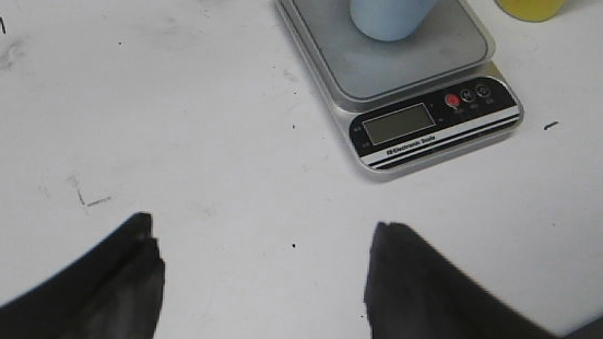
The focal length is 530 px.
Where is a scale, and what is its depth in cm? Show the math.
Position in the image: (417, 101)
Endpoints: (320, 90), (473, 13)
Span in pixels = √((473 − 320)² + (90 − 13)²) = 171 px
Real span ≈ 14.7 cm
Distance = focal length × real span ÷ span in pixels = 530 × 14.7 ÷ 171 = 45.6 cm
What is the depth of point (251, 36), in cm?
46.7
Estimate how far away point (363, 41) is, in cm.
42.6
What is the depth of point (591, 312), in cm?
37.5
